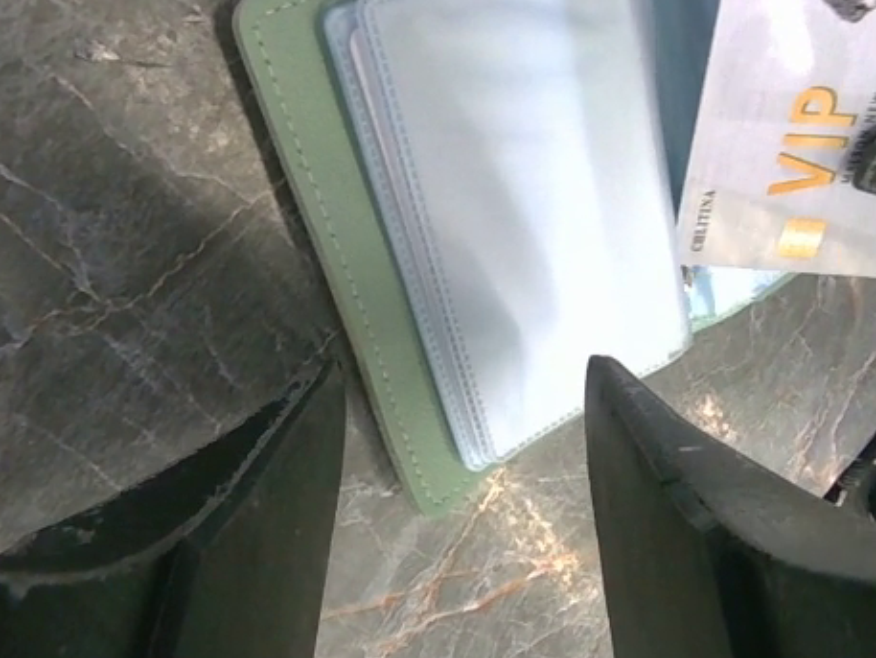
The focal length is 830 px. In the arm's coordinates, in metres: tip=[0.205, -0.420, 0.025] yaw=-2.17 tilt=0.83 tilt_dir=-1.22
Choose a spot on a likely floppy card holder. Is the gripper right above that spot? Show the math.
Likely floppy card holder: at (516, 47)
Spot straight below the gripper: (426, 359)
Error right in the picture ≈ 0.015 m
Error up in the picture ≈ 0.058 m
Picture right, in the arm's axes = (cos(yaw), sin(yaw)) = (cos(-2.17), sin(-2.17)) = (-0.564, -0.826)
Picture up, in the arm's axes = (-sin(yaw), cos(yaw)) = (0.826, -0.564)
Move = error right × picture right + error up × picture up = 0.015 × (-0.564, -0.826) + 0.058 × (0.826, -0.564) = (0.039, -0.045) m
Goal = tip + move = (0.205, -0.420) + (0.039, -0.045) = (0.244, -0.465) m
Distance to move = √(0.039² + (-0.045)²) = 0.060 m
Lined up (within 0.02 m)? 0.060 ≥ 0.02, so no
